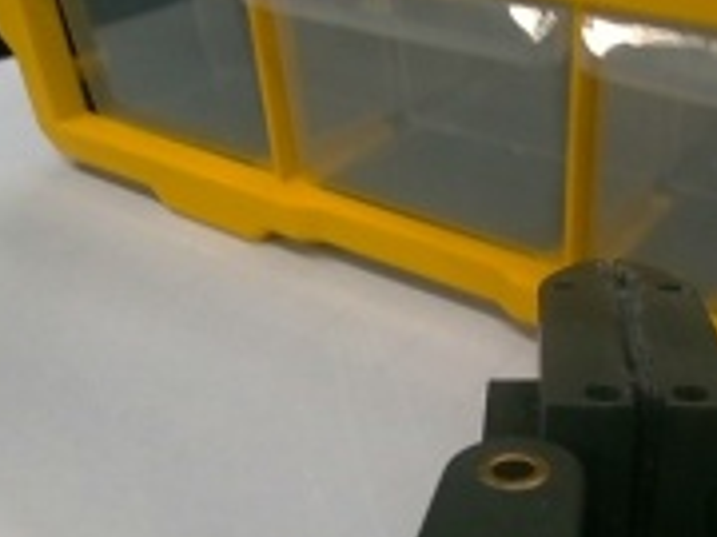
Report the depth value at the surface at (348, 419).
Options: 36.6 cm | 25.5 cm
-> 25.5 cm
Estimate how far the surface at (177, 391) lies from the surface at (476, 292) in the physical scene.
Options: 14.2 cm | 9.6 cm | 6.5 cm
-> 9.6 cm
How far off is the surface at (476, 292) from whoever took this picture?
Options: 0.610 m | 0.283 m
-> 0.283 m
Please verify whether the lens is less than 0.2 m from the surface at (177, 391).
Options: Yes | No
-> No
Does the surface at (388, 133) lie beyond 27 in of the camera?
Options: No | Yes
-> No
